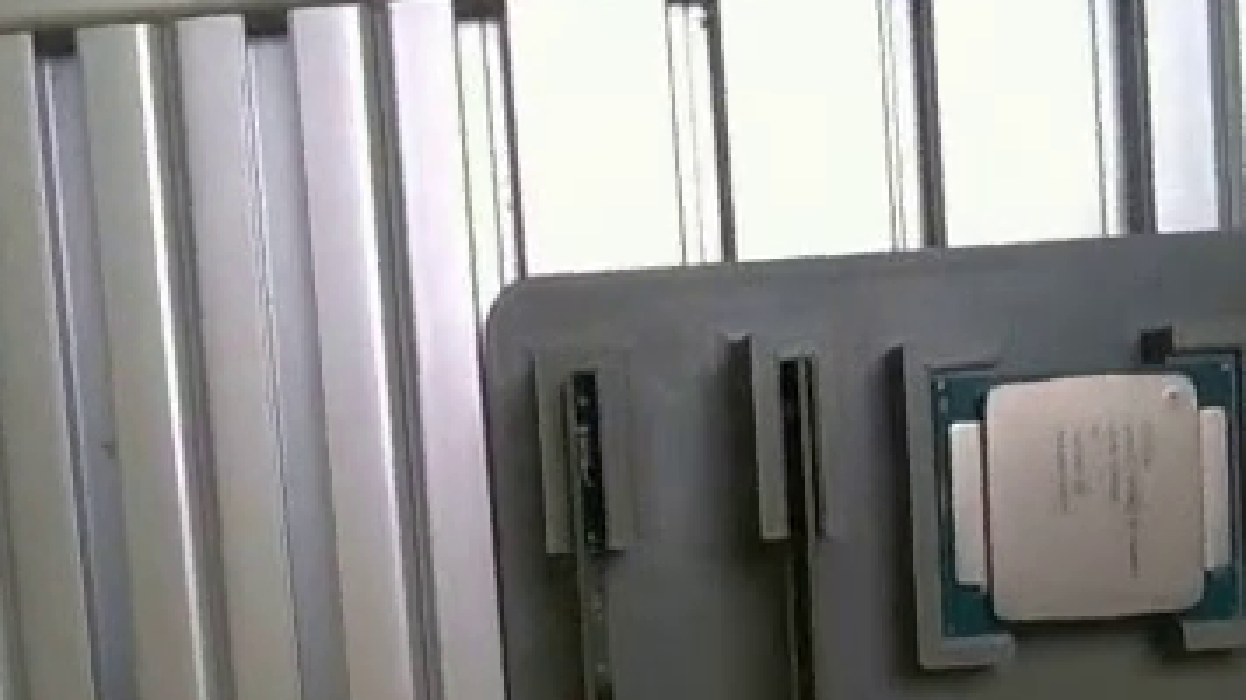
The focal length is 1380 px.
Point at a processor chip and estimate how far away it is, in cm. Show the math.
Pixel: (1093, 463)
Edges: (1089, 375), (1102, 616)
Apparent span = sqrt((1102 - 1089)^2 + (616 - 375)^2) = 241 px
Physical span ≈ 4.2 cm
Distance = focal length * physical span / apparent span = 1380 * 4.2 / 241 = 24.0 cm
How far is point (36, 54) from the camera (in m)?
0.261
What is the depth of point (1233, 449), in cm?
24.2
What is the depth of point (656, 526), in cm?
25.6
